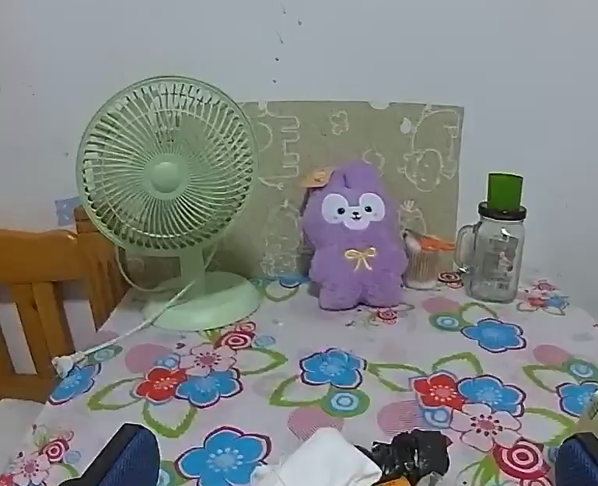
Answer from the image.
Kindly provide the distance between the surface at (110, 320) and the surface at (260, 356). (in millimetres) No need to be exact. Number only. 253
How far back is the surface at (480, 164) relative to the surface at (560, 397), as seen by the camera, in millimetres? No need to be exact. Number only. 324
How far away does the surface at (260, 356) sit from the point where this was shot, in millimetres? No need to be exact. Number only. 550
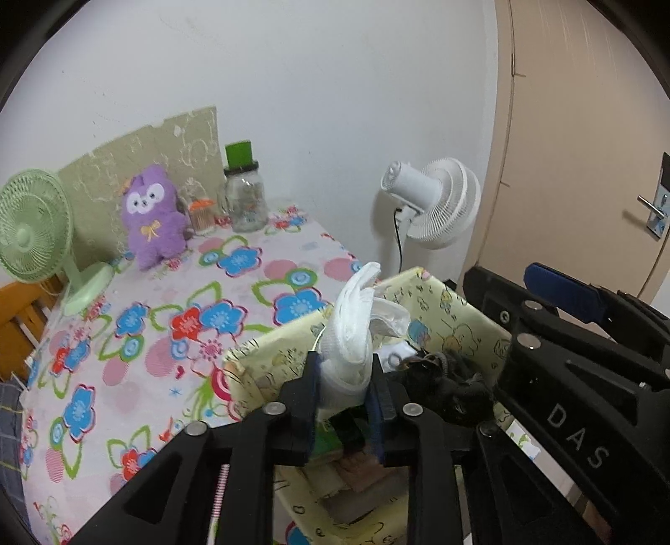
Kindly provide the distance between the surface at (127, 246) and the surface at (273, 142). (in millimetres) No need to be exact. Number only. 455
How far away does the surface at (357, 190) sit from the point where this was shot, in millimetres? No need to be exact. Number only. 741
